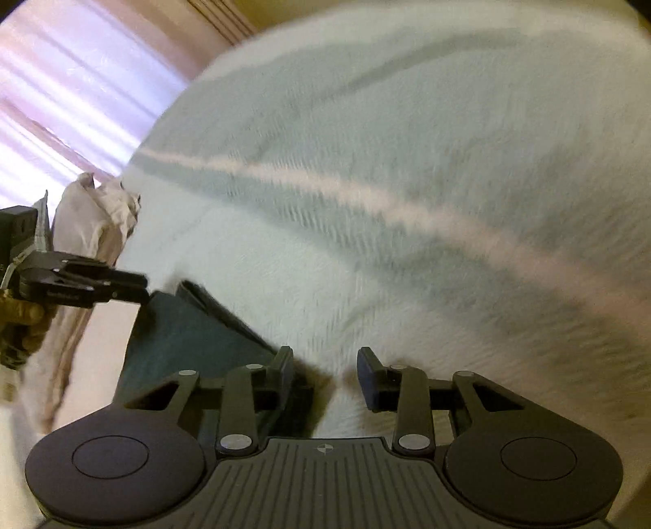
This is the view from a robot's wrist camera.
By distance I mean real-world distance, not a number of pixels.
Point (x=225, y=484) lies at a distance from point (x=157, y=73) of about 194.5 centimeters.
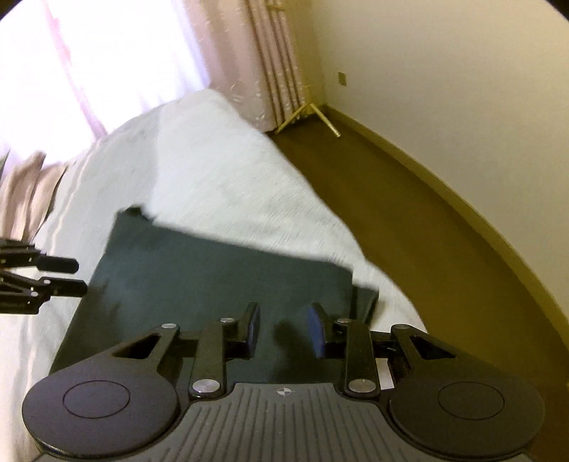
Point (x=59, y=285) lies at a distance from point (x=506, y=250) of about 143.7 centimeters.
